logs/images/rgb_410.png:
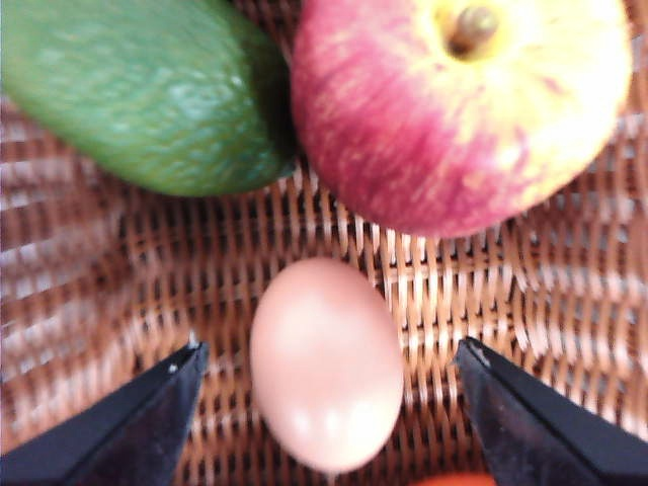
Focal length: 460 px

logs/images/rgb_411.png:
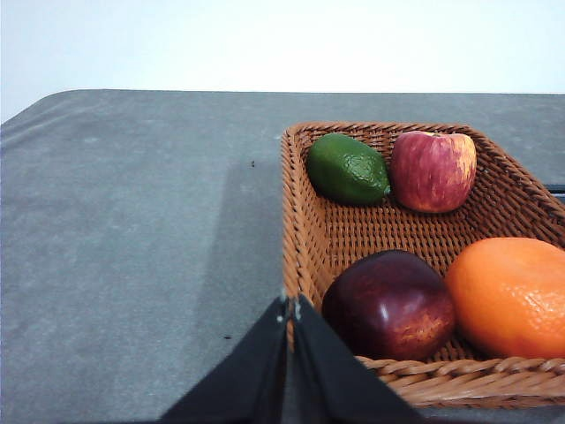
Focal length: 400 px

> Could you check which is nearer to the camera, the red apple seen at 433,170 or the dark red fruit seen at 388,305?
dark red fruit
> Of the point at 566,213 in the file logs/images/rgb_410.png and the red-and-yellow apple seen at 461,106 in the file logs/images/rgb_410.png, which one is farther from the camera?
point at 566,213 in the file logs/images/rgb_410.png
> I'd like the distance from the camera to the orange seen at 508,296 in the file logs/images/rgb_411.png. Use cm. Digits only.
20.3
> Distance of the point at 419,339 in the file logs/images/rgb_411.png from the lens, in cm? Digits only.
19.3
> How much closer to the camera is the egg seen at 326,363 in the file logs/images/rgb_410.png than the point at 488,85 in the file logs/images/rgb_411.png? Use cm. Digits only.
58.8
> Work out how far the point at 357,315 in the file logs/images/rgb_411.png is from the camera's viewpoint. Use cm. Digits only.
19.8
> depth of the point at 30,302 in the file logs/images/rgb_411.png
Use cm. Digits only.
28.0
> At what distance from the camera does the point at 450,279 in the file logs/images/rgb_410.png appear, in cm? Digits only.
15.5
